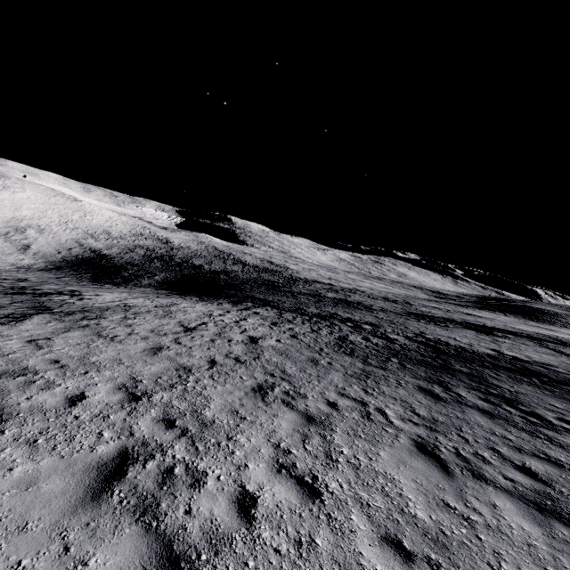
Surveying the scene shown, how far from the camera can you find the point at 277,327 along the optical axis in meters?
18.0

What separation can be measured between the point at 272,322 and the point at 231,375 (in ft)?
35.9

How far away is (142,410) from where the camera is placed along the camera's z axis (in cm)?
577

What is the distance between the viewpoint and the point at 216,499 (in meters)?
3.87

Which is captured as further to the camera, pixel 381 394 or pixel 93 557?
pixel 381 394

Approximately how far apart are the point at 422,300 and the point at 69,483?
6978 centimetres

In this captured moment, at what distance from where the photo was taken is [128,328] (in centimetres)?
1205

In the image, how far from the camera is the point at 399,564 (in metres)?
3.41

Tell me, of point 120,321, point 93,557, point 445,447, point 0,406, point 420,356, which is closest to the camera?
point 93,557

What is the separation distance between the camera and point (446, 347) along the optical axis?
17297mm

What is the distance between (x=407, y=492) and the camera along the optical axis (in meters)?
4.68

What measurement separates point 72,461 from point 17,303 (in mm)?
13827

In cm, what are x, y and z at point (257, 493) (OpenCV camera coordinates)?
(-39, 300, 409)

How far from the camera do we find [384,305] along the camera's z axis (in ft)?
140

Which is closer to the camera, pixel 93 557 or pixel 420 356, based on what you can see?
pixel 93 557

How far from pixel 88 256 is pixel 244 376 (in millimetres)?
77848

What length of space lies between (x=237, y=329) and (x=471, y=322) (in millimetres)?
29471

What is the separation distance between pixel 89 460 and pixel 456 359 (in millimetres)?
15794

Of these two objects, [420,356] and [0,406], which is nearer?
[0,406]

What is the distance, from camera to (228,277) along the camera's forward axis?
6412 cm

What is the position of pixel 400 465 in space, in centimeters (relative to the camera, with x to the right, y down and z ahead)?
(218, 341, 538)

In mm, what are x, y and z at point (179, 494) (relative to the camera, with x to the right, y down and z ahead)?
(-1418, 2819, 3830)

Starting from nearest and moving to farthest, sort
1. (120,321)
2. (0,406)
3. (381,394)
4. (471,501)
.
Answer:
(471,501)
(0,406)
(381,394)
(120,321)
